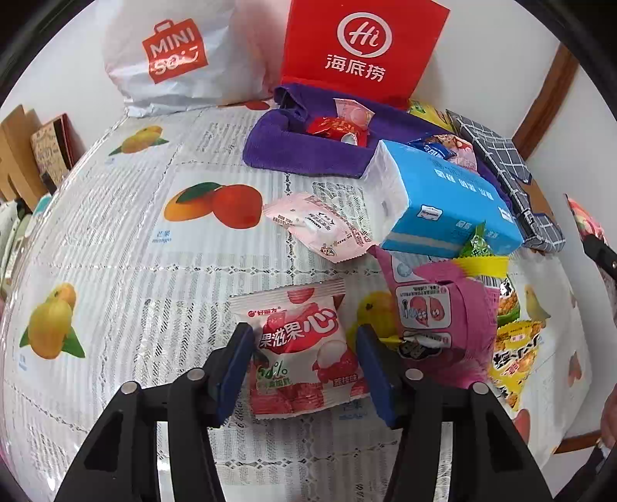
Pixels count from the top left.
### For someone being photographed and looking back at this camera, is the blue tissue pack on their right or left?
Left

### Advising a photographer using on-camera flash on two matching objects: which risks being overexposed, the blue tissue pack or the magenta pouch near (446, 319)?
The magenta pouch

### Suppose the robot is aiming for the pink wrapper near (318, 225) but is positioned above the blue tissue pack by mistake. To fix this, should it move right or left?
Left

### Were the pink wrapper swapped with the magenta pouch, would the pink wrapper move toward the left side of the frame?
No

